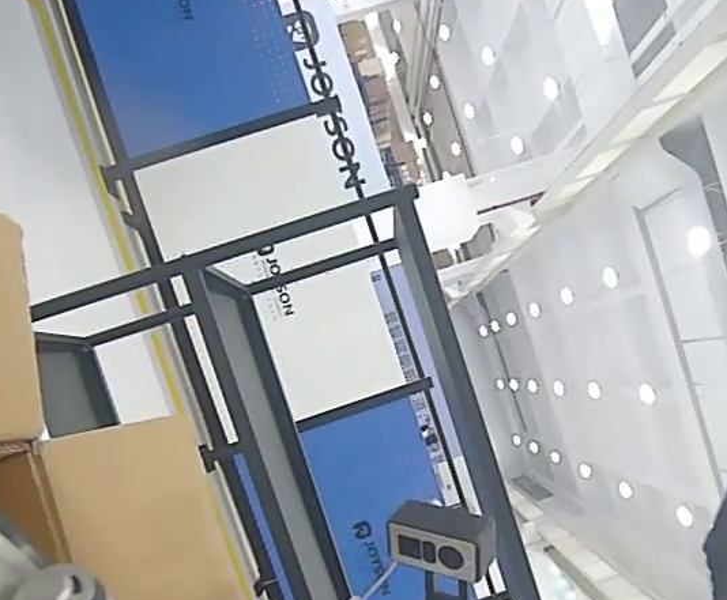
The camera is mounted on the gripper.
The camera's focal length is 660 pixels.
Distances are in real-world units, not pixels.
> Determine the distance from the point at <283, 494> to the point at <719, 136>. Roughly is fine.
About 5.2 m apart.
> Quick one: depth of the point at <283, 494>? Roughly is fine.
I'd say 1.0 m.
> The point at <283, 304> is how far from the point at <531, 71>? Roughly is fine.
Looks like 3.5 m.
> Which is closer to where the photo was taken from, the point at <27, 85> or the point at <719, 136>?
Should be the point at <27, 85>.
